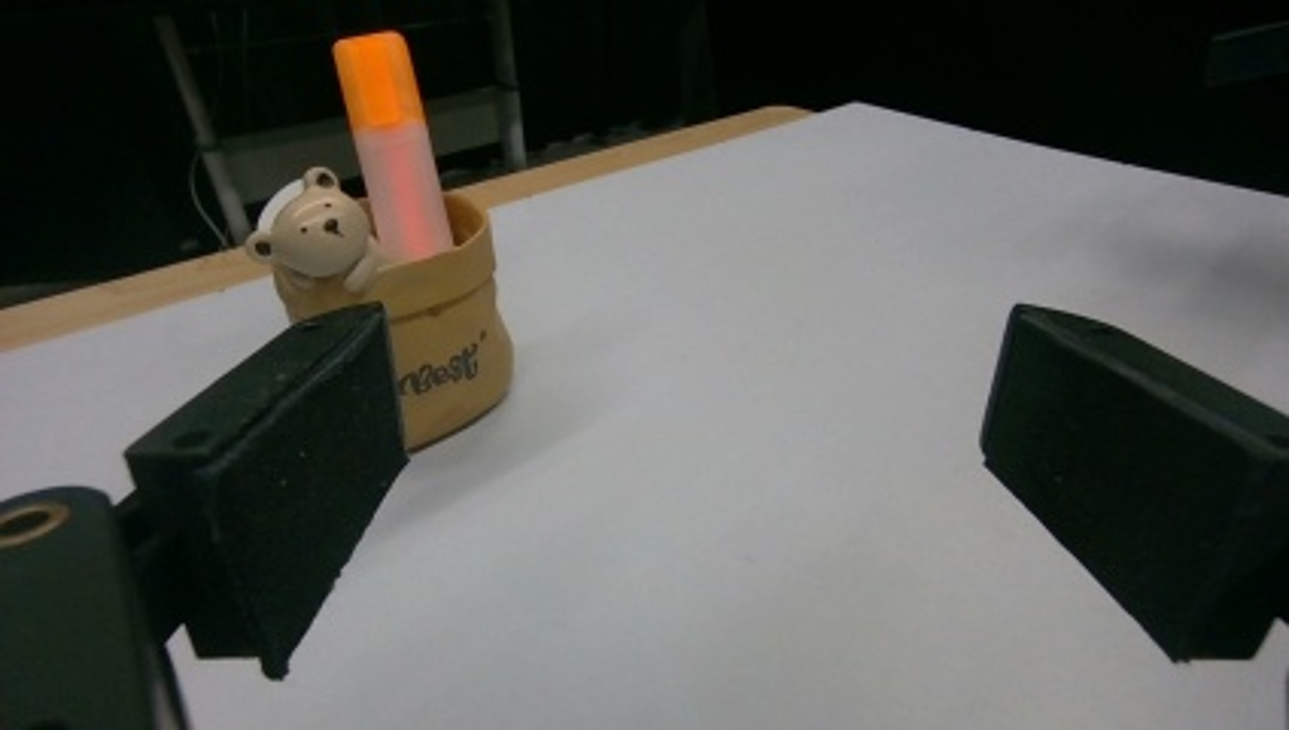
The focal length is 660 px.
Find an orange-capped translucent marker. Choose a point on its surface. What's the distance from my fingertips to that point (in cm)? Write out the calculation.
Where the fingertips would meet: at (702, 377), depth ~ 11.2 cm
Orange-capped translucent marker: at (372, 62), depth ~ 23.8 cm
Forward = object depth - fingertip depth = 23.8 - 11.2 = 12.6 cm
Right of the fingertips ~ -10.8 cm
Down from the fingertips ~ -11.2 cm
Total distance = sqrt(forward**2 + right**2 + down**2) = sqrt(12.6**2 + (-10.8)**2 + (-11.2)**2) = 20.0 cm
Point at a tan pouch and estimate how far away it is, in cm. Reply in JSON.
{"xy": [454, 351], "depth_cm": 24.3}
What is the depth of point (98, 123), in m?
1.36
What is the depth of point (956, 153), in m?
0.55
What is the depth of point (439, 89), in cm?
207.6
